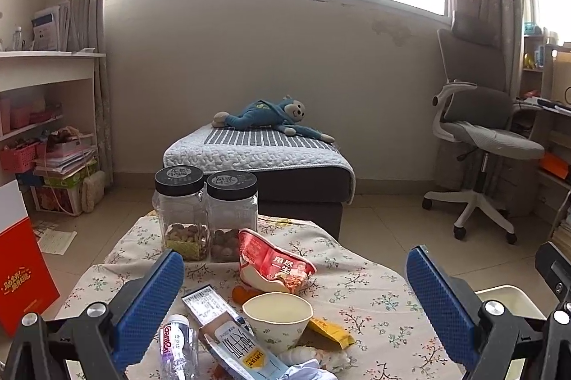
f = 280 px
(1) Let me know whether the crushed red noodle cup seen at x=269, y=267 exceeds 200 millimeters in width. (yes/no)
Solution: No.
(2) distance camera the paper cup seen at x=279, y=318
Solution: 313 millimeters.
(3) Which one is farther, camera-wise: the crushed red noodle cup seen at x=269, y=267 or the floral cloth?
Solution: The crushed red noodle cup.
